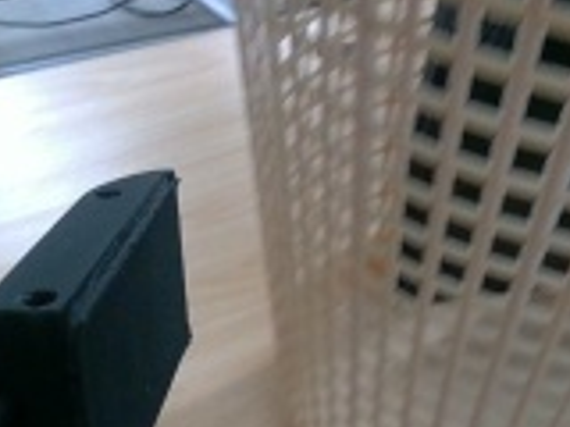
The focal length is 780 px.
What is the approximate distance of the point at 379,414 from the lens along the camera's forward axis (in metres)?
0.243

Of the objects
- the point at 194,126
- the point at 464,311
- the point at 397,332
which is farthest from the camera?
the point at 194,126

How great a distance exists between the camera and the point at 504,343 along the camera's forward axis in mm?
191

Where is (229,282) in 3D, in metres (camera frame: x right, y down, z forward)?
(-0.028, 0.037, 0.414)

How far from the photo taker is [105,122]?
53.7cm

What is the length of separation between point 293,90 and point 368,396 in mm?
107

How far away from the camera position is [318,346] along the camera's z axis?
0.810ft

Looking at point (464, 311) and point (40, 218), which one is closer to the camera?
point (464, 311)

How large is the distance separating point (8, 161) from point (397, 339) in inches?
13.70

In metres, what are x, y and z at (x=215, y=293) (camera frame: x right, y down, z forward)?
(-0.035, 0.042, 0.407)

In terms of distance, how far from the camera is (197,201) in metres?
0.471

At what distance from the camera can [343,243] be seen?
8.00 inches

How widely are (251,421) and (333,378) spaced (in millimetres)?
104

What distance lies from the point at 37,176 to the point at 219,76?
17.4 centimetres

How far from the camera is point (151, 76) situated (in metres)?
0.594

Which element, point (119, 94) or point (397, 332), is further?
point (119, 94)

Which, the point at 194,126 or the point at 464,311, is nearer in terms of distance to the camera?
the point at 464,311

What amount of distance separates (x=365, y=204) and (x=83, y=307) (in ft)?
0.380

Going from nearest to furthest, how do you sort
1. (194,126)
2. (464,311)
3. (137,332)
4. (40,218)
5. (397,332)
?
1. (137,332)
2. (464,311)
3. (397,332)
4. (40,218)
5. (194,126)

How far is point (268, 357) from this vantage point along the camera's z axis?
373mm

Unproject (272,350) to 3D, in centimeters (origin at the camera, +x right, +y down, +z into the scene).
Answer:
(-0.5, 6.7, 37.6)

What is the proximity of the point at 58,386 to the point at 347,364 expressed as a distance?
16.7 centimetres

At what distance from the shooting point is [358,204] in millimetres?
190
